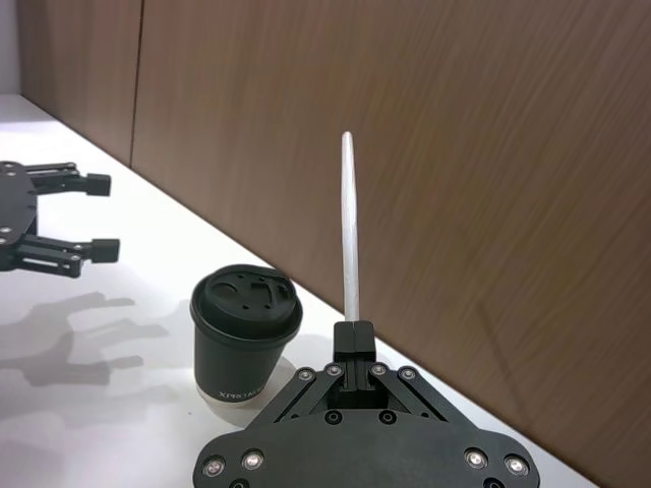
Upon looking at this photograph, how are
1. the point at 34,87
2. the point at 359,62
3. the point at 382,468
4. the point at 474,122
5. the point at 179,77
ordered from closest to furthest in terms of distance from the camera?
1. the point at 382,468
2. the point at 474,122
3. the point at 359,62
4. the point at 179,77
5. the point at 34,87

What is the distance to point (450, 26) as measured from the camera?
0.342 metres

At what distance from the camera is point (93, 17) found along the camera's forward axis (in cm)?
57.1

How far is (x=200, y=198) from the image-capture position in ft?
1.862

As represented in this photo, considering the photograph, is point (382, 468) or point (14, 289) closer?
point (382, 468)

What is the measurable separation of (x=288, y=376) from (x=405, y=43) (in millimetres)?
330

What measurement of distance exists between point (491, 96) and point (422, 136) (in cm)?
6.9

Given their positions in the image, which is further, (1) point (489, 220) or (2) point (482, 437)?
(1) point (489, 220)

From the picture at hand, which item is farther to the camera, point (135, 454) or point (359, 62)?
point (359, 62)

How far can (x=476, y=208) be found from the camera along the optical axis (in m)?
0.377

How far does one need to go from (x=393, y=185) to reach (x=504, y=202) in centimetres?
10.8

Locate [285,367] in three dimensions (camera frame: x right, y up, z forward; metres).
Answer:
(-0.041, -0.121, 0.390)

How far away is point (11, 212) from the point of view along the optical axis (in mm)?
262

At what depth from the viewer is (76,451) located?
27.3 cm

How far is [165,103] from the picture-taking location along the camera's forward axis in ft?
1.795

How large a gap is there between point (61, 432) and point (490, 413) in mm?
402

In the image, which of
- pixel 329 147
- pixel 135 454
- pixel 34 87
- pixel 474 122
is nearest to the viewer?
pixel 135 454

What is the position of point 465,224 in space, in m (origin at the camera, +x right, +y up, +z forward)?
(0.134, 0.019, 0.387)

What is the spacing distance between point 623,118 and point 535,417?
29.7 centimetres

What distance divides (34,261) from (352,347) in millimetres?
229

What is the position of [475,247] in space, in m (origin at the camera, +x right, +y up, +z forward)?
(0.144, -0.003, 0.389)

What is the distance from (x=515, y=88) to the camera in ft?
1.085

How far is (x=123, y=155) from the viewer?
2.055 feet
